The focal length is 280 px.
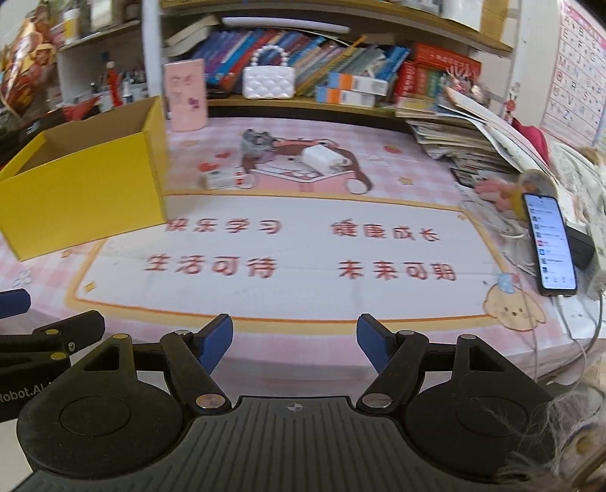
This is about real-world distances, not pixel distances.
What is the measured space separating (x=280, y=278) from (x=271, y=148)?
247mm

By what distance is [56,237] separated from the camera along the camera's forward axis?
25.6cm

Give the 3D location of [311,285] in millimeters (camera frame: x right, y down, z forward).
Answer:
(17, 31, 259)

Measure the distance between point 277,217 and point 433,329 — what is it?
8.32 inches

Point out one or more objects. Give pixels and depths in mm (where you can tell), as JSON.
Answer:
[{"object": "white charger block", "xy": [321, 157], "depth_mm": 406}, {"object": "pink card", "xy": [185, 97], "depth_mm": 497}, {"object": "small white-and-red packet", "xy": [223, 179], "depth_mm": 368}, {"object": "lit phone", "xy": [548, 242]}, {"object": "white quilted purse", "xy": [269, 81], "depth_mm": 589}]

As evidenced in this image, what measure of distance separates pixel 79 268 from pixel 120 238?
0.063m

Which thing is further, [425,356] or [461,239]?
[461,239]

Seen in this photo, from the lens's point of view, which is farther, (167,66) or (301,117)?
(301,117)

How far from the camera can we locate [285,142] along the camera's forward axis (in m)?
0.509

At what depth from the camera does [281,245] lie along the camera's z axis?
0.296 m

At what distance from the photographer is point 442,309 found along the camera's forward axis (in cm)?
24.2

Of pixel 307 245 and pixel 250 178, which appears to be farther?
pixel 250 178

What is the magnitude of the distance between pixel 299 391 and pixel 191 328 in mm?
101

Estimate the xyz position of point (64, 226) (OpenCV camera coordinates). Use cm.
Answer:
(-27.1, -2.9, 25.5)

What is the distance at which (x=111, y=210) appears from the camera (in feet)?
0.890

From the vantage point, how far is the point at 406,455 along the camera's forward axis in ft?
0.128

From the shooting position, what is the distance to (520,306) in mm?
243

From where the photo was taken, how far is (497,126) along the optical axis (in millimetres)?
394
